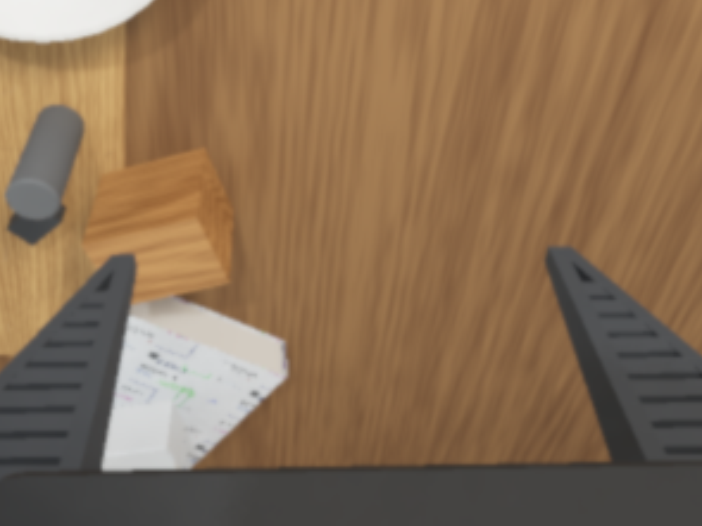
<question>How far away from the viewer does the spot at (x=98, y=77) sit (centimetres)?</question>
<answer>It's about 38.3 centimetres away.</answer>
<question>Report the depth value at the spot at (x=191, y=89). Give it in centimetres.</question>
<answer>It's about 39.4 centimetres away.</answer>
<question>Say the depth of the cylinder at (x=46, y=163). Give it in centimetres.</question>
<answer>Maybe 35.7 centimetres.</answer>
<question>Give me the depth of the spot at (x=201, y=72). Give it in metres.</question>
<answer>Around 0.388 metres.</answer>
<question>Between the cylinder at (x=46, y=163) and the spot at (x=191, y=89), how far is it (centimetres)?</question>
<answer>It's about 8.5 centimetres.</answer>
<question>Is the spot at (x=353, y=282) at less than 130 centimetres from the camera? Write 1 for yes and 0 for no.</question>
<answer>1</answer>
